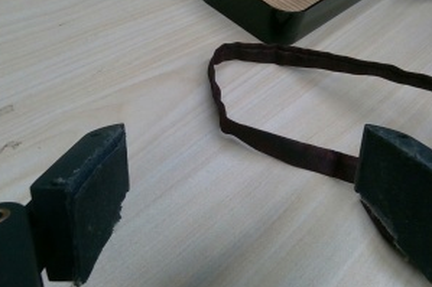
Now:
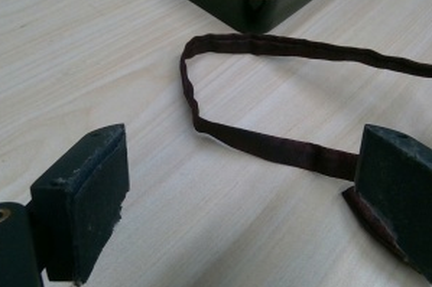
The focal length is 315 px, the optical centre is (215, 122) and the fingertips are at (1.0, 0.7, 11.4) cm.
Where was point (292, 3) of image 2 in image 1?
[316, 19]
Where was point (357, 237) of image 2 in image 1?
[375, 242]
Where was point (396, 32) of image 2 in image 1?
[415, 52]
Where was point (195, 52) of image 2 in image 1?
[223, 59]
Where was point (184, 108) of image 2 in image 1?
[211, 110]
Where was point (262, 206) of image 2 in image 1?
[283, 207]
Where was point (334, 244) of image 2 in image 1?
[352, 248]
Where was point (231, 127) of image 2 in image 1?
[257, 130]
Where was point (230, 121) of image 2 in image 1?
[255, 125]
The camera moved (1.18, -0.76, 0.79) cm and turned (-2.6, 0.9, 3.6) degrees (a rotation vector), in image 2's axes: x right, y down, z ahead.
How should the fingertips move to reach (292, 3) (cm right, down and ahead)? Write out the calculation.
Match in image 1: (316, 19)
Lens distortion: small
Without the rotation = (316, 19) rotated by (2.6, -0.9, -3.6) degrees = (305, -3)
Shift in x = 305 − 292 = 13 px
Pixels from centre = 305 − 215 = 90 px
Depth = (focal length × move right − pixels from centre × move ahead) / shift = (315 × 1.18 − 90 × 0.79) / 13 = (371.7 − 71.1) / 13 = 300.6 / 13 = 23.1 cm
Right of the camera = (x − centre x) × depth / focal length = (292 − 215) × 23.1 / 315 = 5.6 cm
Down from the camera = (y − centre y) × depth / focal length = (3 − 122) × 23.1 / 315 = -8.7 cm
Offset = (right, down, depth) − fingertips = (5.6, -8.7, 23.1) − (1.0, 0.7, 11.4) = (4.6, -9.4, 11.7) cm
Between the fingers? no
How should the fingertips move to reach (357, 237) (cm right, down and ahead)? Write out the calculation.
Match in image 1: (375, 242)
Lens distortion: small
Without the rotation = (375, 242) rotated by (2.6, -0.9, -3.6) degrees = (373, 215)
Shift in y = 215 − 237 = -22 px
Pixels from centre = 215 − 122 = 93 px
Depth = (focal length × move down − pixels from centre × move ahead) / shift = (315 × (-0.76) − 93 × 0.79) / (-22) = (-239.4 − 73.47) / (-22) = -312.87 / (-22) = 14.2 cm
Right of the camera = (x − centre x) × depth / focal length = (357 − 215) × 14.2 / 315 = 6.4 cm
Down from the camera = (y − centre y) × depth / focal length = (237 − 122) × 14.2 / 315 = 5.2 cm
Offset = (right, down, depth) − fingertips = (6.4, 5.2, 14.2) − (1.0, 0.7, 11.4) = (5.4, 4.5, 2.8) cm
Between the fingers? no
